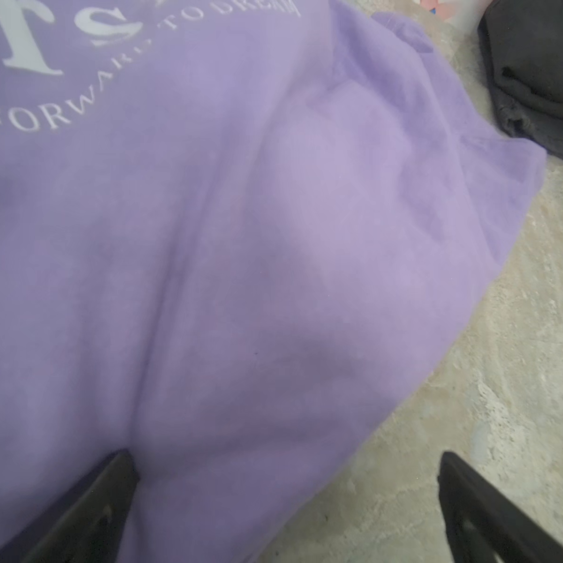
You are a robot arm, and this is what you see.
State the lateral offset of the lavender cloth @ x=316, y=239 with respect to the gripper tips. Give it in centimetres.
Right: 1.3 centimeters.

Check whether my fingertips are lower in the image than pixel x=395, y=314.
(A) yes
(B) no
A

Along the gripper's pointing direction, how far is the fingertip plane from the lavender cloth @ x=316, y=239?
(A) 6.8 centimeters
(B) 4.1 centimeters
B

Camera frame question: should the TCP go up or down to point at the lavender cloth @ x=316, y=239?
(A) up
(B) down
A

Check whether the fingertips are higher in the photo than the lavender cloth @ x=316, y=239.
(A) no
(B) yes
A

